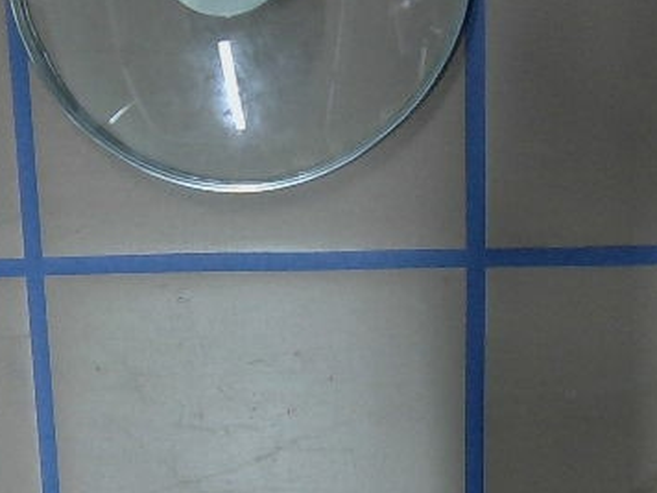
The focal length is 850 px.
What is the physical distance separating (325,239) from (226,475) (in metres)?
0.143

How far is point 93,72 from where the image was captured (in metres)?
0.455

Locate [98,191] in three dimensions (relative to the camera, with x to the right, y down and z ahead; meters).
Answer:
(-0.123, -0.029, 0.462)

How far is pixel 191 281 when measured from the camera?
0.461 m

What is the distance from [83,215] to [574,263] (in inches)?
10.30

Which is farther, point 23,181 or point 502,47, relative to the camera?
point 23,181

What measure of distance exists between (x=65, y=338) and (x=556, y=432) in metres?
0.272

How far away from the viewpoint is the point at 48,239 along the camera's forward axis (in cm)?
46.7

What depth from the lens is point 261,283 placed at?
18.03 inches

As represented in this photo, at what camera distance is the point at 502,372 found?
450 mm

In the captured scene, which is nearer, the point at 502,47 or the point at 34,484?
the point at 502,47

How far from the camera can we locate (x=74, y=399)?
0.473 meters

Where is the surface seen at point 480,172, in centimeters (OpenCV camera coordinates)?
(7.8, -3.8, 44.3)

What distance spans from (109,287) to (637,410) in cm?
29.1

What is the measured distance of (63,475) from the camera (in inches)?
18.78

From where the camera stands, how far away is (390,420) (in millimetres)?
458

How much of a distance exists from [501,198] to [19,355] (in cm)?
27.6

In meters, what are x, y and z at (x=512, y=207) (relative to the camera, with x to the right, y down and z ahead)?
(0.095, -0.020, 0.443)

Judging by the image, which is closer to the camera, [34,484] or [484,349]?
[484,349]

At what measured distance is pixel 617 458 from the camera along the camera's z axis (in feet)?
1.469
